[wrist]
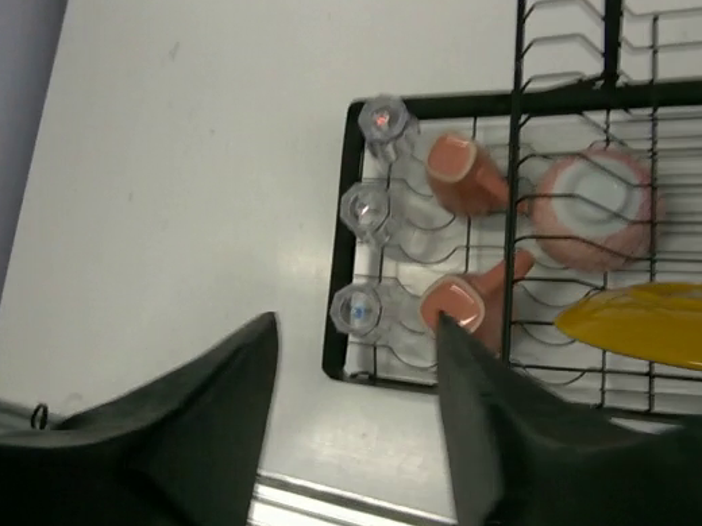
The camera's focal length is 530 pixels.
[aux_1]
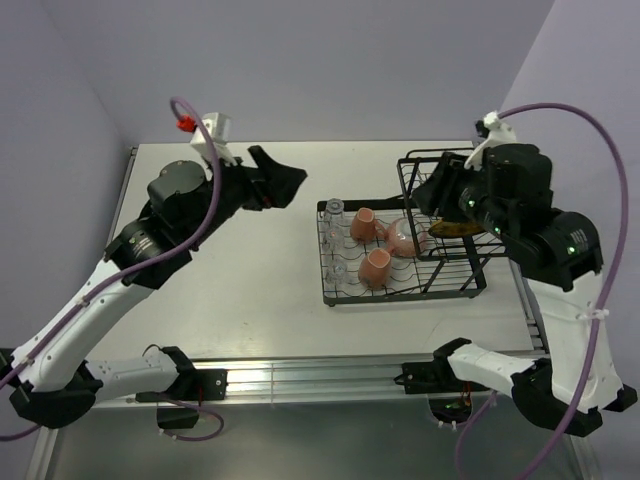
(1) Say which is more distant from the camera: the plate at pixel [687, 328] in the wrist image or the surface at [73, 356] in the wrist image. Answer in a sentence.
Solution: The surface at [73, 356] in the wrist image sits farther back.
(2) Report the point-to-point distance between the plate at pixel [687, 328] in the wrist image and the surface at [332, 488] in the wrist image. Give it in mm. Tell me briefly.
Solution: Around 458 mm, point to point.
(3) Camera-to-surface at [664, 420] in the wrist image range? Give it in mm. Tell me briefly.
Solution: Looks like 424 mm.
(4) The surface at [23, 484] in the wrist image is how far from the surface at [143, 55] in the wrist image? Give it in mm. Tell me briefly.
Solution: It comes to 859 mm.
